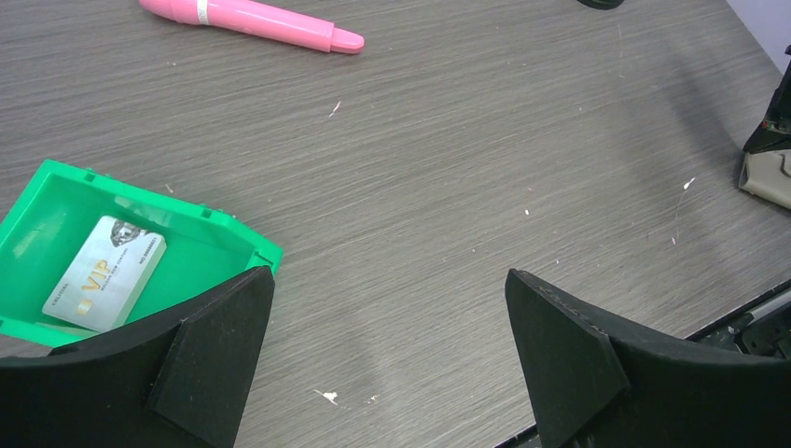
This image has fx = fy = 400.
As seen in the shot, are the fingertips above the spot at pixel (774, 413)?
yes
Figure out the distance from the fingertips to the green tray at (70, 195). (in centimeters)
30.6 cm
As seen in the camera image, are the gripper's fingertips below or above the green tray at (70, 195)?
below
